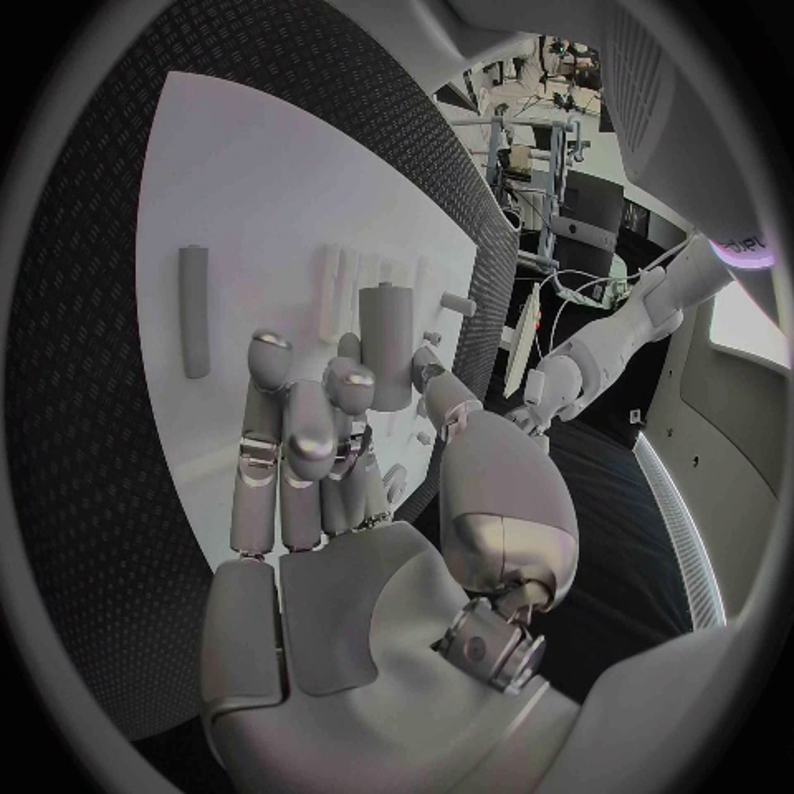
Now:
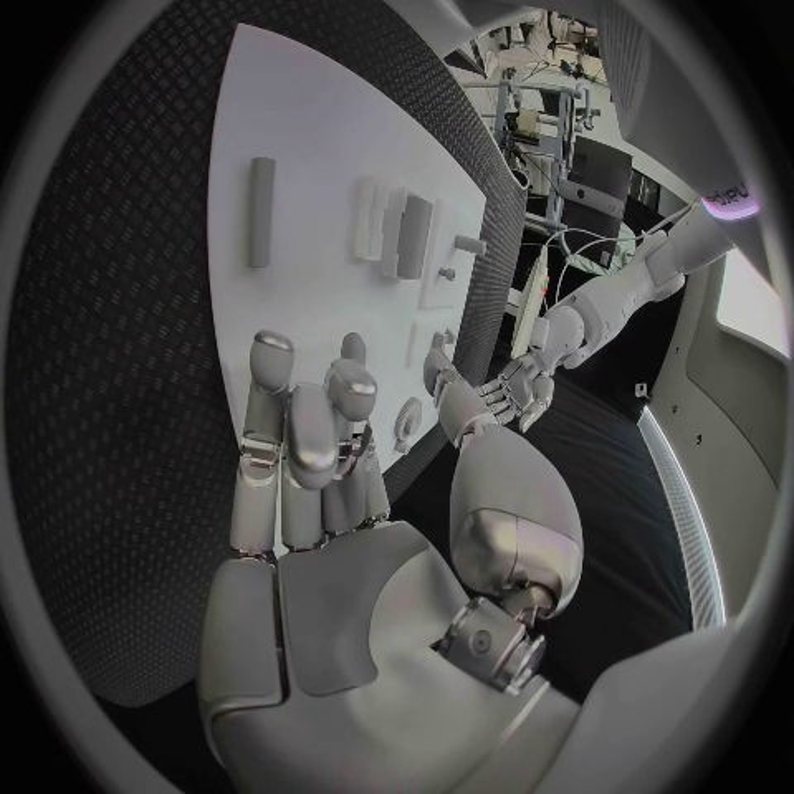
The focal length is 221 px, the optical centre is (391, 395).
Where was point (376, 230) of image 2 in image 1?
[344, 305]
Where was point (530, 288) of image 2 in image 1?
[522, 326]
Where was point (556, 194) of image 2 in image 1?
[548, 230]
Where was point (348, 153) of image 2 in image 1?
[306, 217]
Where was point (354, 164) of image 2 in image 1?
[315, 230]
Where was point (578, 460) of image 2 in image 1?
[573, 495]
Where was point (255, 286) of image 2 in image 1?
[200, 392]
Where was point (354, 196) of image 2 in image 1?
[315, 269]
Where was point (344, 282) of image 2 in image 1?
[307, 369]
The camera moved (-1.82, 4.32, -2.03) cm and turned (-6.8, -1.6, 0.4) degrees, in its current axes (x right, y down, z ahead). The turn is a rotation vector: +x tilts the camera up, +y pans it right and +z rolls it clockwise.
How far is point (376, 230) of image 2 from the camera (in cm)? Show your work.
Same point in image 1: (344, 305)
Lens distortion: too large to triangulate
Depth ≈ 17.4 cm
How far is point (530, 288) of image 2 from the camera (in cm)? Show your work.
Same point in image 1: (522, 326)
Lens distortion: too large to triangulate
Depth ≈ 104.6 cm
